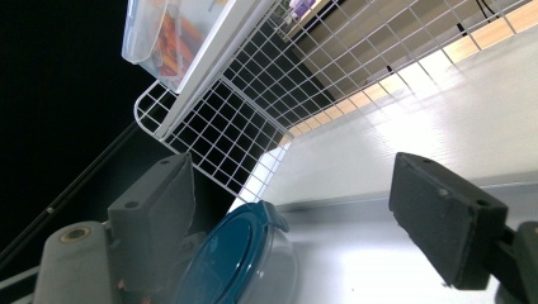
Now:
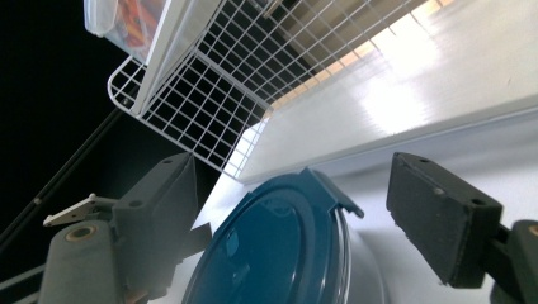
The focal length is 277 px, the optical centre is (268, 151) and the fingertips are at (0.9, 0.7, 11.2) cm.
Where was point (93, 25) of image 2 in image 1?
[129, 54]
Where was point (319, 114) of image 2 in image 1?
[344, 149]
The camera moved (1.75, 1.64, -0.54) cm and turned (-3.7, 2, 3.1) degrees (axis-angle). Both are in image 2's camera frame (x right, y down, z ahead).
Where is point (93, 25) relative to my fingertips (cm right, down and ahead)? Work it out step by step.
Same point in image 1: (129, 54)
Lens distortion: small
With the camera's turn undone = (129, 54) rotated by (3.7, -2, -3.1) degrees = (107, 40)
Parallax in y = 40 - 25 = 15 px
Pixels from centre = 40 - 151 = -111 px
Depth = (focal length * move down - pixels from centre * move ahead) / parallax = (277 * 1.64 - (-111) * (-0.54)) / 15 = (454.28 - 59.94) / 15 = 394.34 / 15 = 26.3 cm
Right of the camera: about -16.8 cm
Down from the camera: about -12.1 cm
Offset = (right, down, depth) - fingertips = (-16.8, -12.1, 26.3) - (0.9, 0.7, 11.2) = (-17.7, -12.8, 15.1) cm
Would the fingertips close on that exact spot? no
